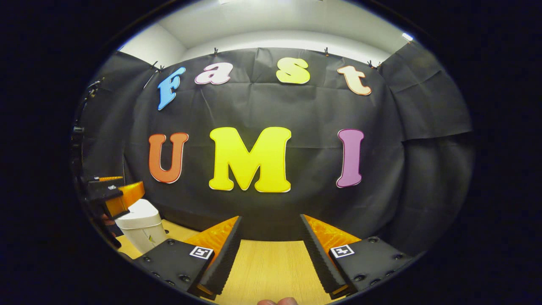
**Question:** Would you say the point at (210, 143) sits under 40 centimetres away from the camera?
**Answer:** No.

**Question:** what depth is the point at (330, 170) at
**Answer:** Around 55.4 centimetres.

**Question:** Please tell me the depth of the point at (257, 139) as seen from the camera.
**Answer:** The depth is 56.7 centimetres.

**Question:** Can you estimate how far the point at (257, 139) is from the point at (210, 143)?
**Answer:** ~21.9 centimetres

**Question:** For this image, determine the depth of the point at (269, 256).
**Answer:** 47.7 centimetres or so.

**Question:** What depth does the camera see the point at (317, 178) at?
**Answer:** It's roughly 55.3 centimetres from the lens.

